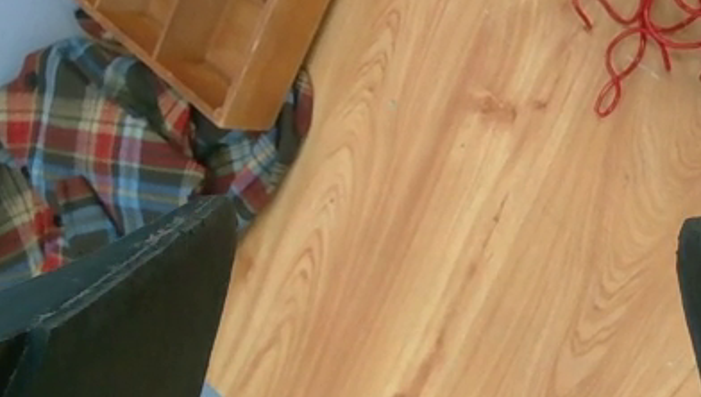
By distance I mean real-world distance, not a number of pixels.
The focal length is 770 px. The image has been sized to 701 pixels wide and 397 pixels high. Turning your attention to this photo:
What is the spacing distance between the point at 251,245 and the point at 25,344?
1.755ft

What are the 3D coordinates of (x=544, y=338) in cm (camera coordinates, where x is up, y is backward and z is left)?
(-8.4, -46.1, -11.7)

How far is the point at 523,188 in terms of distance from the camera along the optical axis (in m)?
0.46

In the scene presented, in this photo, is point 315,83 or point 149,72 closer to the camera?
point 315,83

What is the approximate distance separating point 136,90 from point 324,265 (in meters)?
0.22

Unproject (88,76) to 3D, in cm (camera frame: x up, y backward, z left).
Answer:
(10.2, -66.3, 21.3)

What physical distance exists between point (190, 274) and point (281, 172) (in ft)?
1.47

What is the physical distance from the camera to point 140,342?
4.49 inches

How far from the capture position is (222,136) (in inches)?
23.63

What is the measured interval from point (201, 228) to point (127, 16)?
0.53m

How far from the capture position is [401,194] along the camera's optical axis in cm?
52.1

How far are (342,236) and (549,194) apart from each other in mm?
167

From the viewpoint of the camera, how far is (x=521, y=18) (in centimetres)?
45.2

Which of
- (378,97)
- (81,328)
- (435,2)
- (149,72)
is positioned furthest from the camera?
(149,72)

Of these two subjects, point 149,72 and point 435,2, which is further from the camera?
point 149,72

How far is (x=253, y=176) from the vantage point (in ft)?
1.89

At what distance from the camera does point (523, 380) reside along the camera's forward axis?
1.555ft

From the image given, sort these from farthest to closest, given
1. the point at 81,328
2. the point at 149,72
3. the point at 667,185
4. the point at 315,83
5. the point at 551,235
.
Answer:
the point at 149,72 > the point at 315,83 > the point at 551,235 > the point at 667,185 > the point at 81,328

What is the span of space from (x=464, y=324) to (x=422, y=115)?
0.451 ft

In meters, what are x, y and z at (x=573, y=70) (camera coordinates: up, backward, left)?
(0.074, -0.433, -0.130)

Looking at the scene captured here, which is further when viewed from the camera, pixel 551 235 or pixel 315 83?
pixel 315 83

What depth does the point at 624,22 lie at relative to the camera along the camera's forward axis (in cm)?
40.4

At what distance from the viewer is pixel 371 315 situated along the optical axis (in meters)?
0.55
